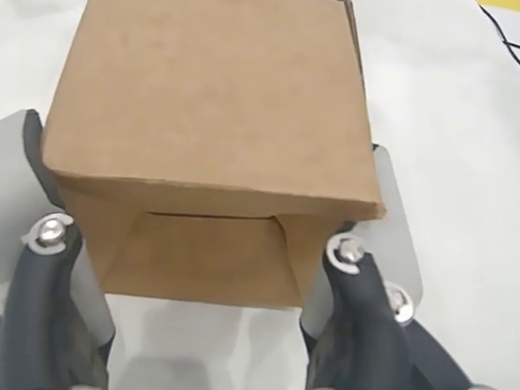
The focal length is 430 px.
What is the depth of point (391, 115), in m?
0.239
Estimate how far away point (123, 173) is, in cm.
9.0
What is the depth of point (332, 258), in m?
0.086
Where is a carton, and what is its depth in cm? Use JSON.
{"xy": [204, 103], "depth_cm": 10.4}
